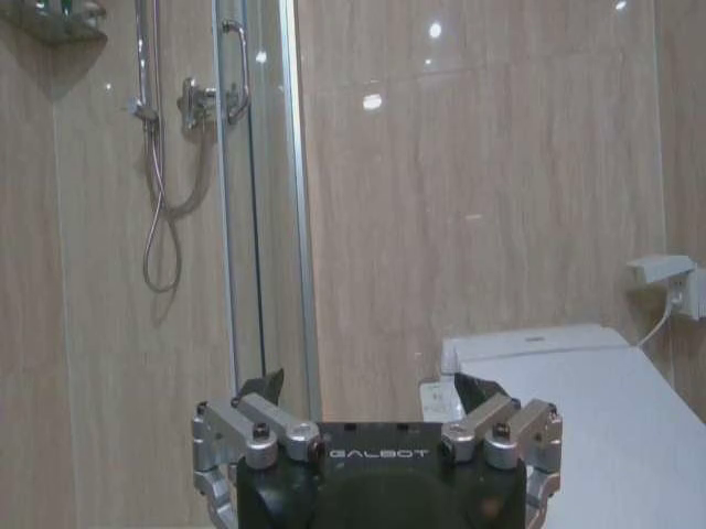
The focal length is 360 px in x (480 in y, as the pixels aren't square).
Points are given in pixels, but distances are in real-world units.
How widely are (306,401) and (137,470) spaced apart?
605 millimetres

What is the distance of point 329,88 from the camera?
1.180 meters

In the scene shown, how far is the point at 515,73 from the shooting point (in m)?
1.127

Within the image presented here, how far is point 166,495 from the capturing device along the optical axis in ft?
3.797

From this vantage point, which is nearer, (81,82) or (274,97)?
(274,97)

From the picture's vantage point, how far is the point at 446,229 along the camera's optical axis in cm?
113.5

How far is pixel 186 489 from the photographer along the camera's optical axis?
1.142 m

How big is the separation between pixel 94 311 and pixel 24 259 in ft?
0.718

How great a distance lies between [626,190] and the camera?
106.7 centimetres

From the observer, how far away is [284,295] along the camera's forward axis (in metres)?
1.007

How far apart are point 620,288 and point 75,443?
178.2cm

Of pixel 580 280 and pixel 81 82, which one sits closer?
pixel 580 280

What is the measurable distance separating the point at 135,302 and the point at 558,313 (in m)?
1.360

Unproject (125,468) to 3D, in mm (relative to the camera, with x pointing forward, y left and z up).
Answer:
(1183, 758, -493)

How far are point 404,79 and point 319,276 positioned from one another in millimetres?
548

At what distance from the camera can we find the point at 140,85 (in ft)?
3.831

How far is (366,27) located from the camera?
117.1 centimetres

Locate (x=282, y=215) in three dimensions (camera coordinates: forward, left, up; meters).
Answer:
(1.043, 0.209, 0.118)

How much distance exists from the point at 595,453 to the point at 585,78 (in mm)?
910

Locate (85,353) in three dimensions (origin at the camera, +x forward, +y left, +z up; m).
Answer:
(1.226, 0.920, -0.214)
